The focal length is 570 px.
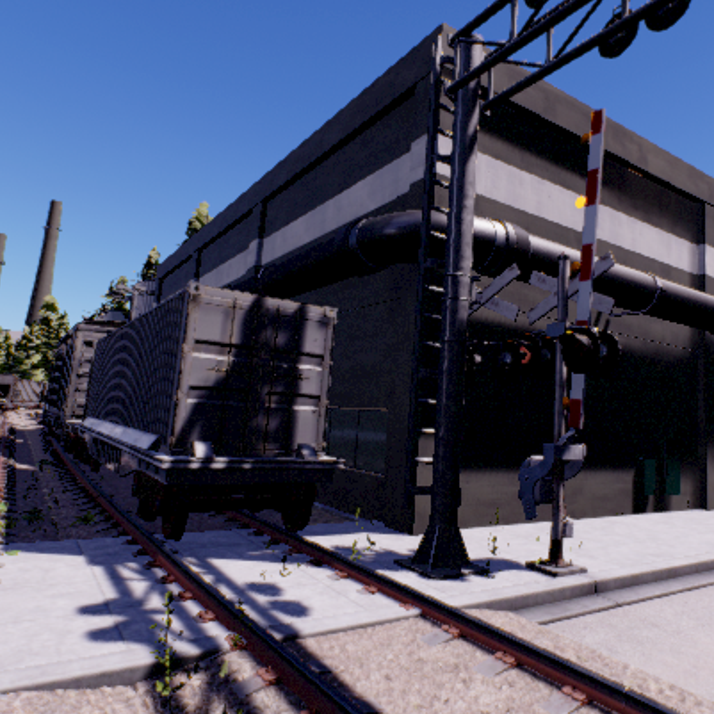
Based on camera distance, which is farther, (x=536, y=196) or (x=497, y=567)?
(x=536, y=196)

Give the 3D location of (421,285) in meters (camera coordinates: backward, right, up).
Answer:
(-9.43, 1.12, 1.21)

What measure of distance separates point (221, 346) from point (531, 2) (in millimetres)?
6780

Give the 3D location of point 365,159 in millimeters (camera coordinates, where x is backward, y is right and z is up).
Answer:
(-15221, 317, 5345)

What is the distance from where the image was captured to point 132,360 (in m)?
13.3

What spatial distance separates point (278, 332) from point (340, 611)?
188 inches

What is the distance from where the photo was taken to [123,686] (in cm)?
529

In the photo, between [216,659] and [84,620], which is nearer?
[216,659]

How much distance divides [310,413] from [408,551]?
290 centimetres

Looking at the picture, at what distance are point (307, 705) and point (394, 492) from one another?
23.7 ft

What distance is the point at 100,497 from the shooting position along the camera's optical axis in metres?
13.8

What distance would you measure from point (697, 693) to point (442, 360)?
17.3 feet

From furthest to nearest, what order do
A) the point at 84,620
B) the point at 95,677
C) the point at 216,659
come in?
the point at 84,620 → the point at 216,659 → the point at 95,677

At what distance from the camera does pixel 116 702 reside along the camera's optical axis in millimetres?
5005

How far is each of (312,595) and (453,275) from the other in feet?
16.6

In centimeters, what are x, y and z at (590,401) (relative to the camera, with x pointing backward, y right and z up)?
(-1432, 617, -115)

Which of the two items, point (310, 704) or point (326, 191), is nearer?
point (310, 704)

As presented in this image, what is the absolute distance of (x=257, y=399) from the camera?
9.73m

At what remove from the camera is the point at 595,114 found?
29.5 feet

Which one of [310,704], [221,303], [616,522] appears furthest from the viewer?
[616,522]

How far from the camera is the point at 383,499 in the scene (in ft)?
41.2

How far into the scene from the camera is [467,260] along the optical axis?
29.9 feet

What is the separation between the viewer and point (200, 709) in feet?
15.8
